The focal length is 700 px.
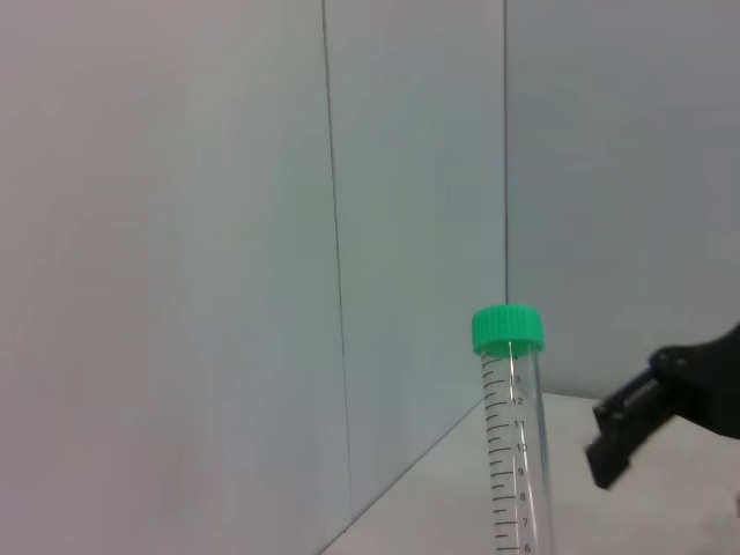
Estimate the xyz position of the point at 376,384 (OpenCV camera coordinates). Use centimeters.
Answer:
(1.2, 9.2, 62.0)

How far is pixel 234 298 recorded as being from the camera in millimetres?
449

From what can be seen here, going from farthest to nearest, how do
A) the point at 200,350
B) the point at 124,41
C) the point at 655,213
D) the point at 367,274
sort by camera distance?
the point at 655,213 > the point at 367,274 > the point at 200,350 > the point at 124,41

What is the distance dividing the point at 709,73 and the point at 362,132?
0.40 meters

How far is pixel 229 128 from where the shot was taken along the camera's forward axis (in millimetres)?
432

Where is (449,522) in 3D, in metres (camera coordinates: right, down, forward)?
(0.073, 0.204, 0.598)

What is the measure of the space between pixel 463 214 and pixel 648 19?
277 millimetres

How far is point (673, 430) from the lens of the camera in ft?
2.51

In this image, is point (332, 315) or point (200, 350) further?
point (332, 315)

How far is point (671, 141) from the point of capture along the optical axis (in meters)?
0.76

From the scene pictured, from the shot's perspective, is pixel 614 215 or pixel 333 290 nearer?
pixel 333 290

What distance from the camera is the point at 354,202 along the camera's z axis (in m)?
0.56

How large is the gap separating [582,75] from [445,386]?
0.38 meters

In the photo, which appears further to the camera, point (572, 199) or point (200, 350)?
point (572, 199)

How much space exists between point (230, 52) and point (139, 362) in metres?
0.19

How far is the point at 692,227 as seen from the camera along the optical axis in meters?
0.77

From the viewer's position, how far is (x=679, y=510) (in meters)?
0.61

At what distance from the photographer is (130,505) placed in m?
0.39

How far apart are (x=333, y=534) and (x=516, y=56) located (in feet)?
1.83

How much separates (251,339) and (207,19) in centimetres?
19.9

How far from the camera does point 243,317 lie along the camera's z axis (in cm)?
45.8

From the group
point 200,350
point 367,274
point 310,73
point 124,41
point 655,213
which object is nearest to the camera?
point 124,41

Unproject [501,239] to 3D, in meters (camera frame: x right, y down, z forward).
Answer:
(0.170, -0.050, 0.859)
